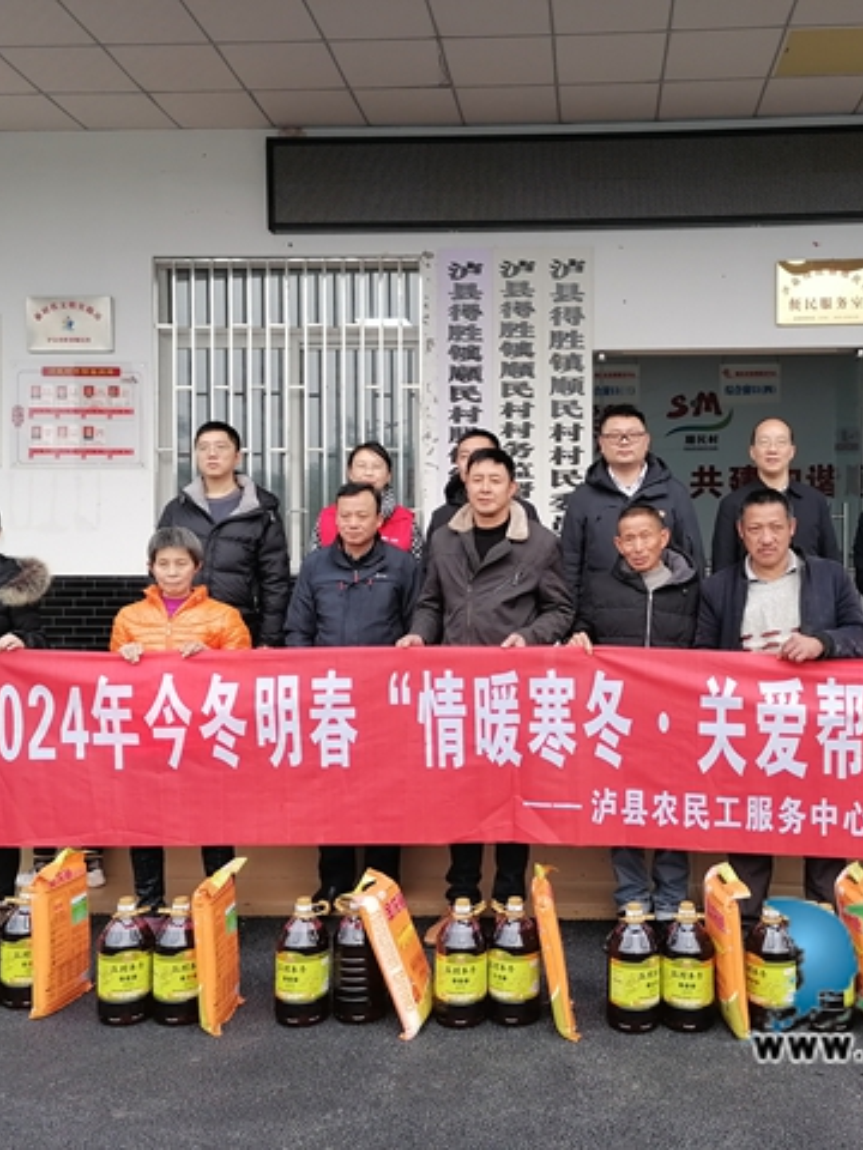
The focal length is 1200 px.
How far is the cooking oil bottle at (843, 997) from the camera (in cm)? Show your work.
Edges: (831, 907), (825, 1031)
Real span ≈ 35.4 cm
Span in the image = √((831 − 825)² + (1031 − 907)²) = 124 px
Distance = focal length × real span / span in the image = 1200 × 35.4 / 124 = 342.6 cm
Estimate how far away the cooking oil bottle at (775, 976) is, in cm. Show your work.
Edges: (771, 907), (771, 1032)
Real span ≈ 35.7 cm
Span in the image = 1032 − 907 = 125 px
Distance = focal length × real span / span in the image = 1200 × 35.7 / 125 = 342.7 cm
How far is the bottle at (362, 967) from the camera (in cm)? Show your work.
Edges: (352, 896), (352, 1024)
Real span ≈ 36.8 cm
Span in the image = 1024 − 896 = 128 px
Distance = focal length × real span / span in the image = 1200 × 36.8 / 128 = 345.0 cm
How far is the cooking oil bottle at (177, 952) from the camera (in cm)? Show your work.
Edges: (175, 898), (175, 1026)
Real span ≈ 36.8 cm
Span in the image = 1026 − 898 = 128 px
Distance = focal length × real span / span in the image = 1200 × 36.8 / 128 = 345.0 cm
